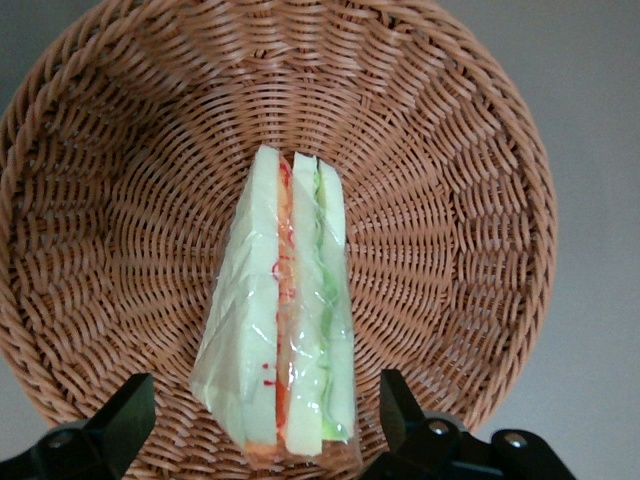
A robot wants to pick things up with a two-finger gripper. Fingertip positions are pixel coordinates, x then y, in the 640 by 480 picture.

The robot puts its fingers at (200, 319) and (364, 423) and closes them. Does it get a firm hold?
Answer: Yes

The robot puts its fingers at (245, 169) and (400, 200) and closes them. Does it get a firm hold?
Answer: No

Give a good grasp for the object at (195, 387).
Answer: [[192, 325], [388, 373]]

